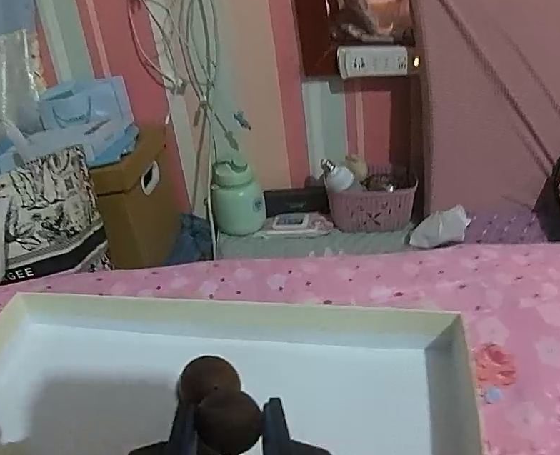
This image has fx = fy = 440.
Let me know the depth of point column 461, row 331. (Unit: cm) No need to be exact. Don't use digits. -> Twenty-four centimetres
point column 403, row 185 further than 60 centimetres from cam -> Yes
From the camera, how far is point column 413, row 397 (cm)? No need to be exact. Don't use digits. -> Twenty-four centimetres
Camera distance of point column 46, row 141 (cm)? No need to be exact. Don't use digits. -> Seventy-eight centimetres
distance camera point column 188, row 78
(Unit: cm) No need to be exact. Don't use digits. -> Ninety centimetres
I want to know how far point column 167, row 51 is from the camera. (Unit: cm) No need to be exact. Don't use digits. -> Eighty-six centimetres
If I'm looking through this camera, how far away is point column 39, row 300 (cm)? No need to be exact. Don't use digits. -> Thirty centimetres
